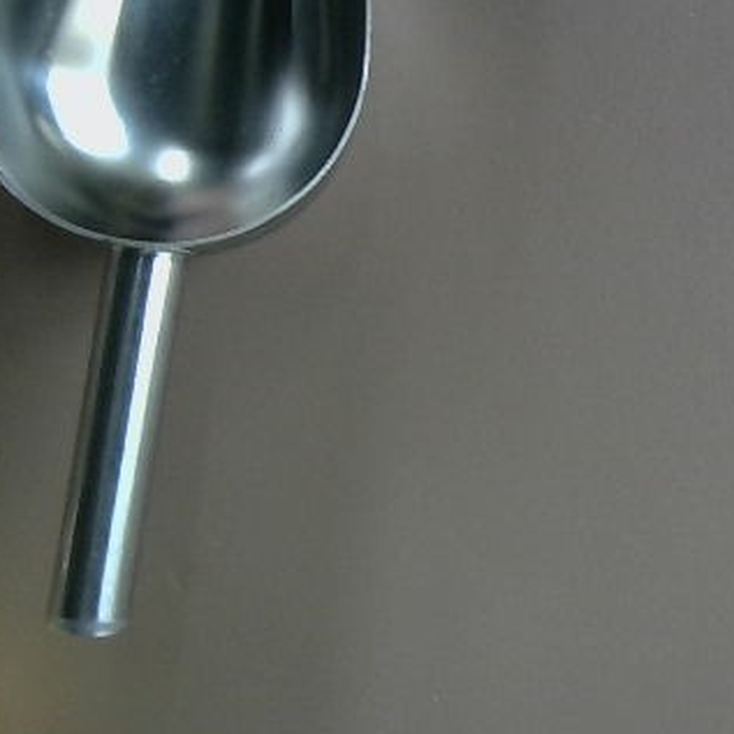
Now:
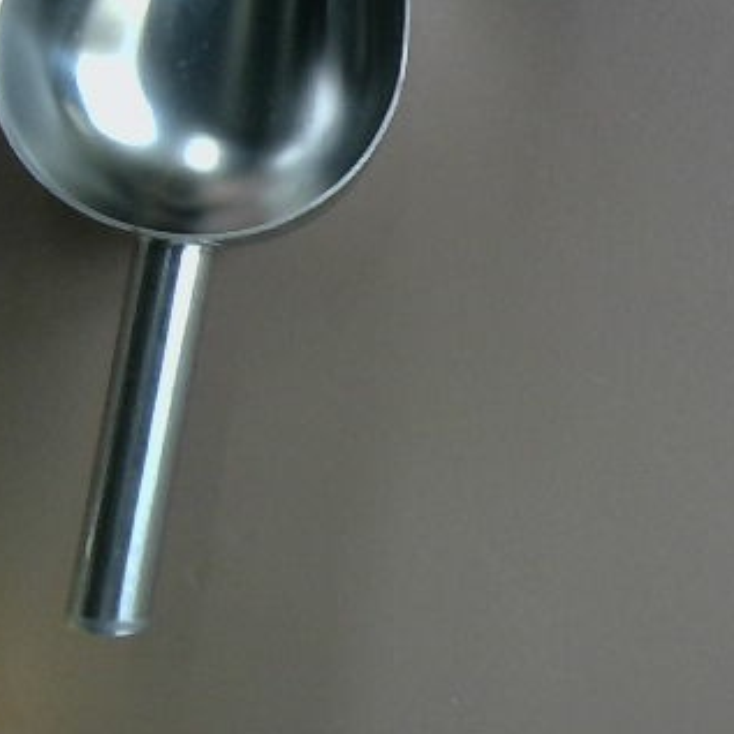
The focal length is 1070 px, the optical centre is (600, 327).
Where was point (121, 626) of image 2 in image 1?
[101, 627]
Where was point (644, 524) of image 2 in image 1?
[617, 518]
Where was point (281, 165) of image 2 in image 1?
[250, 174]
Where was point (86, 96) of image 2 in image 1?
[58, 110]
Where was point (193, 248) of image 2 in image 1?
[164, 256]
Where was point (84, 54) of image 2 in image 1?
[55, 70]
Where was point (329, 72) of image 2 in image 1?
[296, 83]
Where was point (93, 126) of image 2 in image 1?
[65, 139]
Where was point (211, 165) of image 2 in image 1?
[183, 176]
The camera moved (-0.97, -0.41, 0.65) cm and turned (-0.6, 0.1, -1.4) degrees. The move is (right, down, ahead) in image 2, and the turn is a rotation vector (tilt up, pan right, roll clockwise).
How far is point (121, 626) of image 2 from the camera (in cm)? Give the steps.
Match in image 1: (101, 627)
Lens distortion: small
Without the rotation = (101, 627) rotated by (0.6, -0.1, 1.4) degrees = (93, 603)
Shift in x = 93 - 121 = -28 px
Pixels from centre = 93 - 600 = -507 px
Depth = (focal length * move right - pixels from centre * move ahead) / shift = (1070 * (-0.97) - (-507) * 0.65) / (-28) = (-1037.9 - (-329.55)) / (-28) = -708.35 / (-28) = 25.3 cm
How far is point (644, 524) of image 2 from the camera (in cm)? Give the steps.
Match in image 1: (617, 518)
Lens distortion: small
Without the rotation = (617, 518) rotated by (0.6, -0.1, 1.4) degrees = (611, 507)
Shift in x = 611 - 644 = -33 px
Pixels from centre = 611 - 600 = 11 px
Depth = (focal length * move right - pixels from centre * move ahead) / shift = (1070 * (-0.97) - 11 * 0.65) / (-33) = (-1037.9 - 7.15) / (-33) = -1045.05 / (-33) = 31.7 cm
